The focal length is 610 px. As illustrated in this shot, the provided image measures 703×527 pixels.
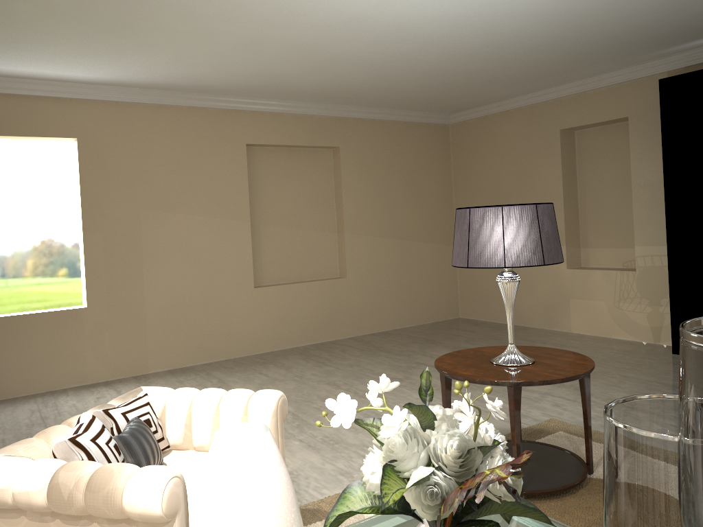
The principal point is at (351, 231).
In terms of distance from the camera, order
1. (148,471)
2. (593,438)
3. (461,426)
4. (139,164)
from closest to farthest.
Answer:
1. (461,426)
2. (148,471)
3. (593,438)
4. (139,164)

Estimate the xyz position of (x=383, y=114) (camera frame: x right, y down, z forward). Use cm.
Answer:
(34, -123, 646)

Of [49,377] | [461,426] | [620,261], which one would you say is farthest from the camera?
[620,261]

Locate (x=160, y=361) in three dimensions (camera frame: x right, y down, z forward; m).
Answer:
(-1.60, 1.10, 5.12)

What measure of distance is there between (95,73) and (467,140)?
3.94m

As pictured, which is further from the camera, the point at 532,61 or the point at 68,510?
the point at 532,61

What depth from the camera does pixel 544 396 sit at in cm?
382

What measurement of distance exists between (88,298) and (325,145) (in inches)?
103

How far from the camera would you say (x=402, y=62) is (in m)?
4.65

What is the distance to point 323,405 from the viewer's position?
387 cm

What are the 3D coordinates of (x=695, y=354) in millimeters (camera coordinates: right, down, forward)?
(395, 142, 699)

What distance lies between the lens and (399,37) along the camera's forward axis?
159 inches

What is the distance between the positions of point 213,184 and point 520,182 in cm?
307

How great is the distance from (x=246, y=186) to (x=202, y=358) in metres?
1.58

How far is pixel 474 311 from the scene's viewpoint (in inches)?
270

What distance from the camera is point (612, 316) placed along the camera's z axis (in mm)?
5451

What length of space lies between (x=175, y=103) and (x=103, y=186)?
0.94 m

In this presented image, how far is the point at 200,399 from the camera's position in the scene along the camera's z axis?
2.25 meters

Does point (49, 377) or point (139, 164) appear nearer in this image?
point (49, 377)

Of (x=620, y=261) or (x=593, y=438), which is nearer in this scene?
(x=593, y=438)

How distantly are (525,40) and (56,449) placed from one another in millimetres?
3810

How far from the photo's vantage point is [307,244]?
6.11 metres

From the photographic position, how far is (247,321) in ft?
18.3
